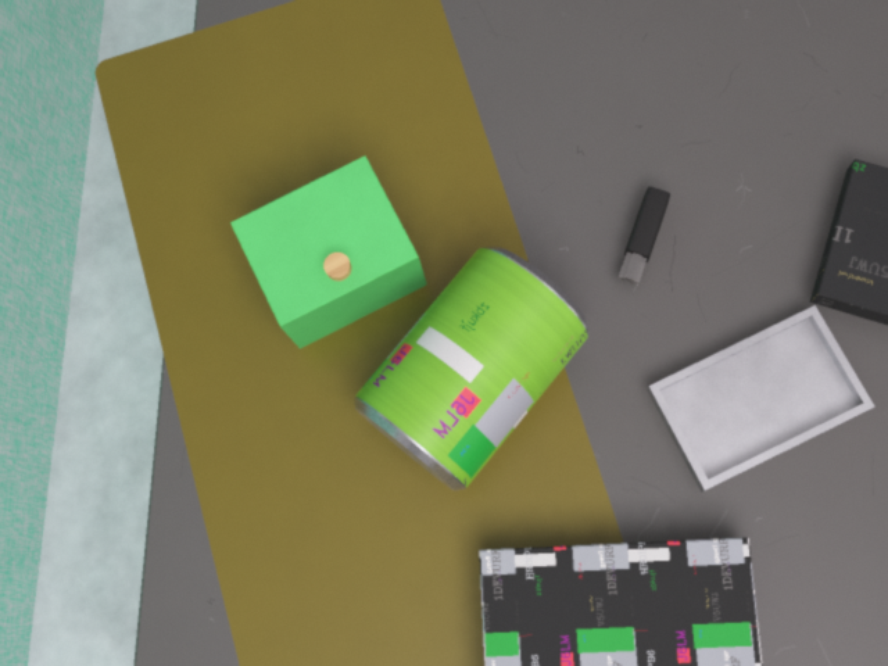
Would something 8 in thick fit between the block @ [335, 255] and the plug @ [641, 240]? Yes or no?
No
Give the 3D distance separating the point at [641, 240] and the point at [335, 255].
About 7 in
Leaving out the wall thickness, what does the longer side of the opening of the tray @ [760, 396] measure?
About 4 in
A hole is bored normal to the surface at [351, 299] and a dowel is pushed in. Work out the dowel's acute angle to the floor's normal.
About 89°
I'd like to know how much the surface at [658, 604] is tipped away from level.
About 0°
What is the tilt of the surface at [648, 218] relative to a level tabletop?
About 1°
